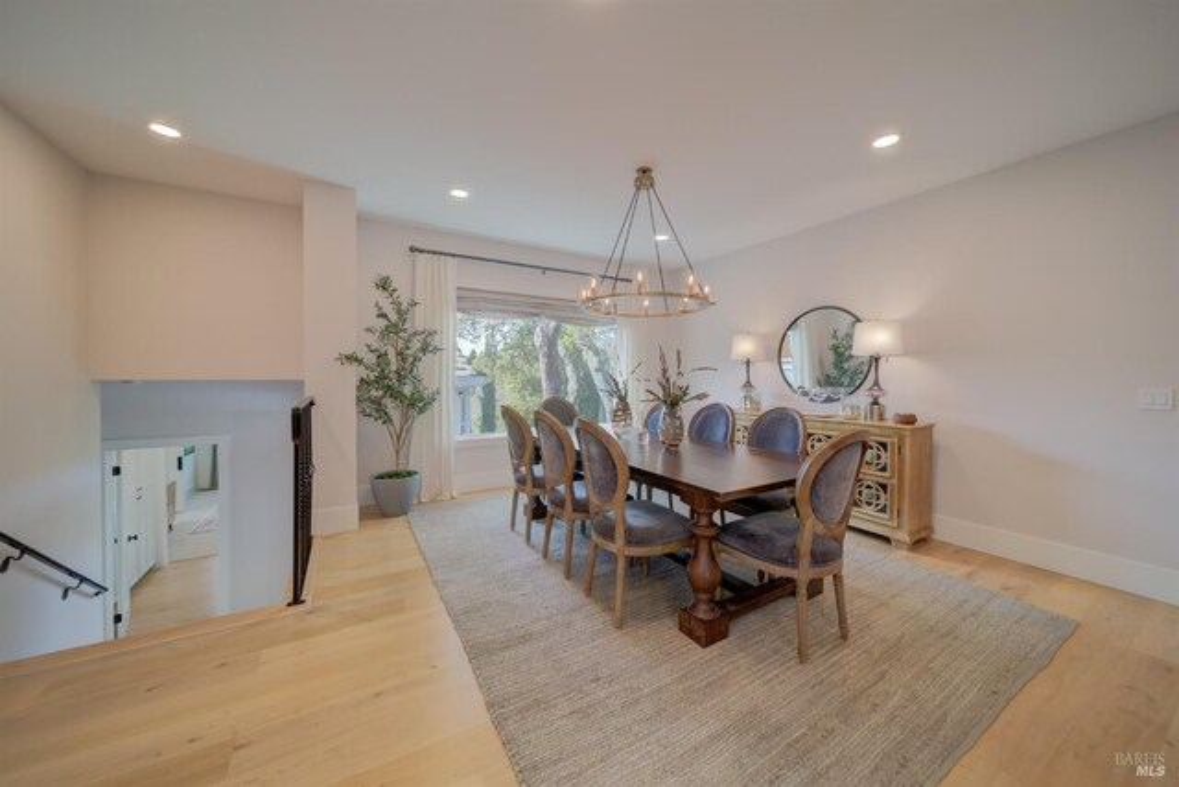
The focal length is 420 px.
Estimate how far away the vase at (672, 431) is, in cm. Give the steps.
Opposite edges: (671, 408), (671, 449)
Physical span ~ 27.6 cm
Apparent span = 449 - 408 = 41 px
Distance = focal length * physical span / apparent span = 420 * 27.6 / 41 = 282.7 cm
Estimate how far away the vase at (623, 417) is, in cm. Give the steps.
Opposite edges: (623, 399), (619, 437)
Physical span ~ 30.4 cm
Apparent span = sqrt((623 - 619)**2 + (437 - 399)**2) = 38 px
Distance = focal length * physical span / apparent span = 420 * 30.4 / 38 = 336.0 cm
